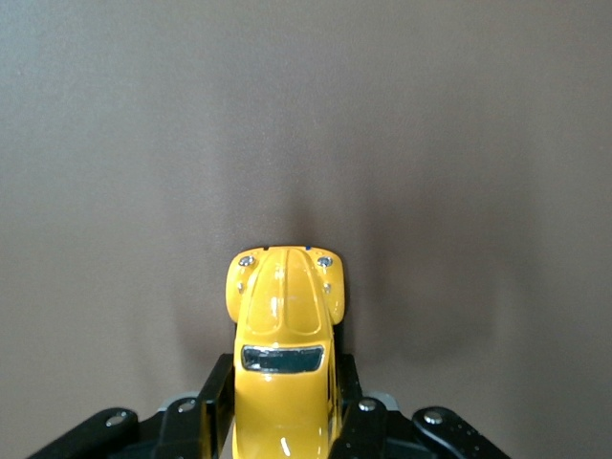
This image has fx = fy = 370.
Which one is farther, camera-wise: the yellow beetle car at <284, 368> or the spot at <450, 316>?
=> spot at <450, 316>
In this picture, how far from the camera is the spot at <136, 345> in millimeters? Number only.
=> 165
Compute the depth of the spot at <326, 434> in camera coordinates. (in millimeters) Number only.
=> 134
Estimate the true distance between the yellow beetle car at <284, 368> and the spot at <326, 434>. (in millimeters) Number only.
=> 29
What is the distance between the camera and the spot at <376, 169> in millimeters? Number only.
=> 156
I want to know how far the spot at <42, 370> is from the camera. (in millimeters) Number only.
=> 168
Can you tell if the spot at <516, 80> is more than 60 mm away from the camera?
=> Yes
